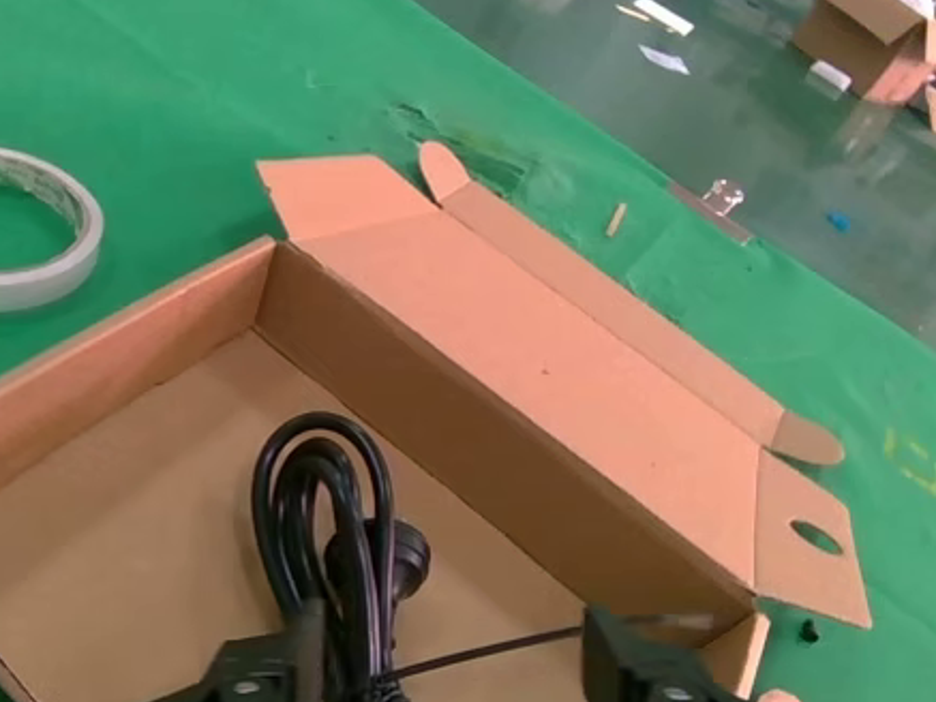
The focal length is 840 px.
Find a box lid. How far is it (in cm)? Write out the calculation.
Location: (669, 461)
Edge pixels: (273, 163), (868, 611)
Apparent size = sqrt((868 - 273)^2 + (611 - 163)^2) = 745 px
Real size ≈ 32.0 cm
Depth = focal length * real size / apparent size = 840 * 32.0 / 745 = 36.1 cm
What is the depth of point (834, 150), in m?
3.27
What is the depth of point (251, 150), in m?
0.49
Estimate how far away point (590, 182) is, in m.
0.61
